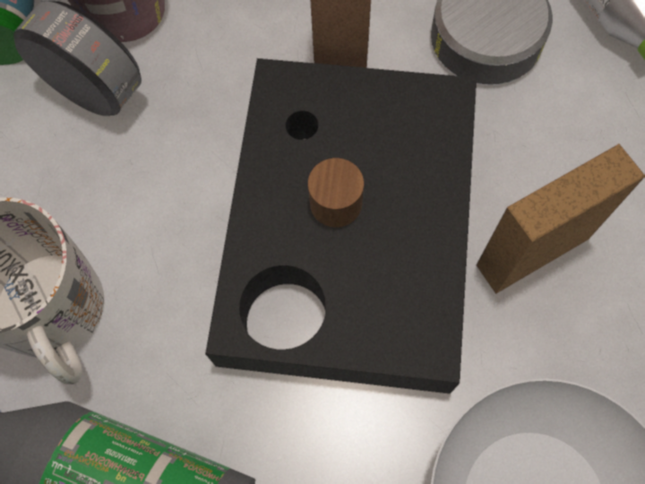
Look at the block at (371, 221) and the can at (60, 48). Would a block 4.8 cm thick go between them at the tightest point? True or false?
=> true
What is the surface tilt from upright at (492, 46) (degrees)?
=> 90°
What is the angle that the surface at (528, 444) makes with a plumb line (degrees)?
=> 90°
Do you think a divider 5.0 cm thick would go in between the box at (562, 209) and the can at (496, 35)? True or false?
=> true
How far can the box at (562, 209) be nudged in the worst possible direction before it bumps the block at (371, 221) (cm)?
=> 1.2 cm
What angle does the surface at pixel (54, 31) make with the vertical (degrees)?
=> 87°
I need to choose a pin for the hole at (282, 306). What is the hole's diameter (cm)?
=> 5.3 cm
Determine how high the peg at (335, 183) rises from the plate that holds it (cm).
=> 3.1 cm
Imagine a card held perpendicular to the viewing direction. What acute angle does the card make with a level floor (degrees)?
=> 20°
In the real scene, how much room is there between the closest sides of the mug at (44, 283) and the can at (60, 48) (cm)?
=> 9.7 cm
